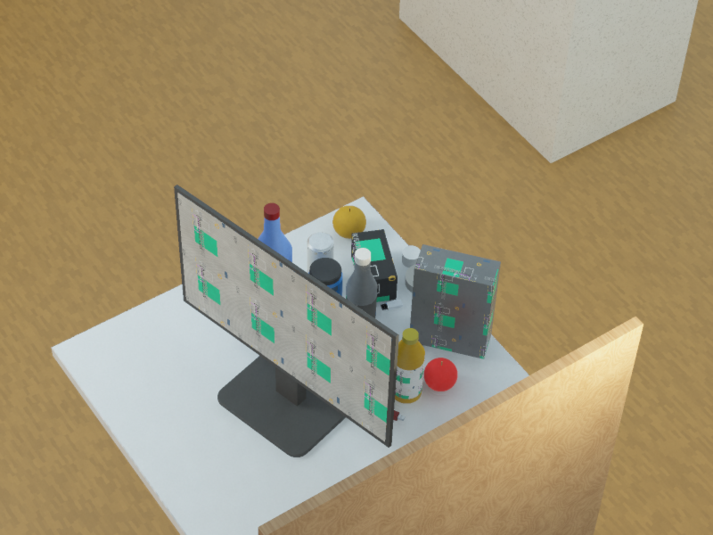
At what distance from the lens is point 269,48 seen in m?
5.27

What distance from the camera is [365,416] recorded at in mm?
3067

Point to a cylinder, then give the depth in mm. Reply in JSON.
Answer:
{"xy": [410, 256], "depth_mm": 3482}

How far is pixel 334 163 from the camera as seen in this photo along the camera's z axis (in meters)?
4.95

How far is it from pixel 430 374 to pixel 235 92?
2.08 m

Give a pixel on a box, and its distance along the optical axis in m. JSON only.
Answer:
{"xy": [379, 261], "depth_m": 3.411}

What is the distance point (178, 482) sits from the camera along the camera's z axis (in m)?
3.14

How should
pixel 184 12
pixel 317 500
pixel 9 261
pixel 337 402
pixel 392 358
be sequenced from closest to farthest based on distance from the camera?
pixel 317 500
pixel 392 358
pixel 337 402
pixel 9 261
pixel 184 12

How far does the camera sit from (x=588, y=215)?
483.8cm

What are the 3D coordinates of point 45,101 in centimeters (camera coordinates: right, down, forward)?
(-92.4, -49.4, 509.1)

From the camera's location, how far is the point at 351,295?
326.6 cm

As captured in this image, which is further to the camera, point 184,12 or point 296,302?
point 184,12

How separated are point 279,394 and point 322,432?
0.391 feet

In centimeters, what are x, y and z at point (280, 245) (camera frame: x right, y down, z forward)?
(-14.4, -4.1, 323.5)

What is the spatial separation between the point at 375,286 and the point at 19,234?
1765 mm

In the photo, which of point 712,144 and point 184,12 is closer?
point 712,144

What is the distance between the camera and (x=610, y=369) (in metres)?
2.94

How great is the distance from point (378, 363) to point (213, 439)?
443 mm

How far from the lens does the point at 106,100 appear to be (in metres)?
5.10
